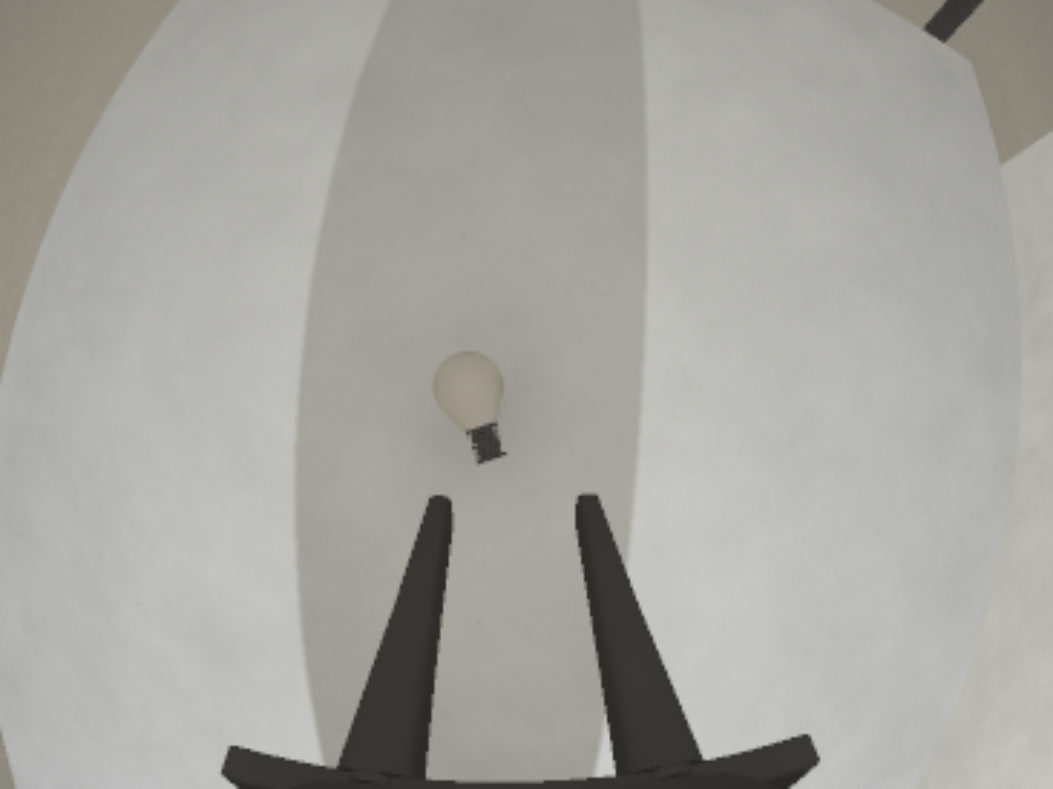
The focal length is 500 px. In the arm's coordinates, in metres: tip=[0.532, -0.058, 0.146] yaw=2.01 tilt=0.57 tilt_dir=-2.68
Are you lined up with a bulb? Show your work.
Bulb: at (473, 398)
Going straight down, the gripper lands at: (516, 479)
Error right in the image ≈ -0.016 m
Error up in the image ≈ 0.033 m
Image right, in the arm's axes = (cos(yaw), sin(yaw)) = (cos(2.01), sin(2.01)) = (-0.425, 0.905)
Image up, in the arm's axes = (-sin(yaw), cos(yaw)) = (-0.905, -0.425)
Move = error right × image right + error up × image up = -0.016 × (-0.425, 0.905) + 0.033 × (-0.905, -0.425) = (-0.023, -0.029) m
New position = tip + move = (0.532, -0.058) + (-0.023, -0.029) = (0.509, -0.087) m
Length of the move = √((-0.023)² + (-0.029)²) = 0.037 m
Lined up (within 0.02 m)? 0.037 ≥ 0.02, so no
